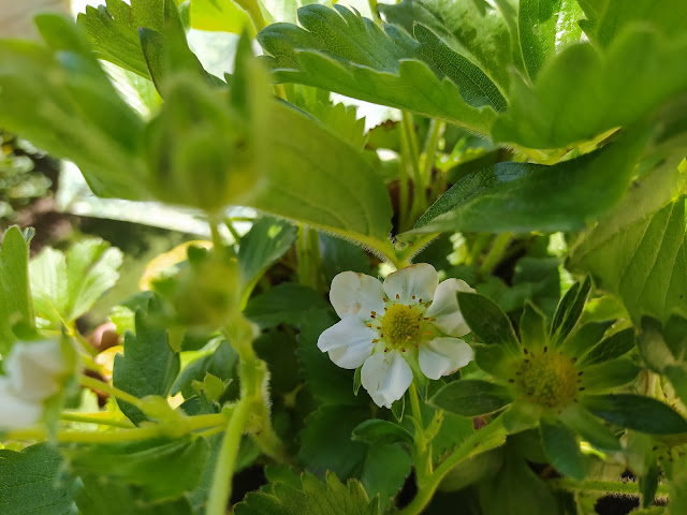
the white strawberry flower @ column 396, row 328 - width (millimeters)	27
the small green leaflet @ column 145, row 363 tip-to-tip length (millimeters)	27
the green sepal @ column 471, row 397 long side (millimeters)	13
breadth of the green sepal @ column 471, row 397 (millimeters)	6
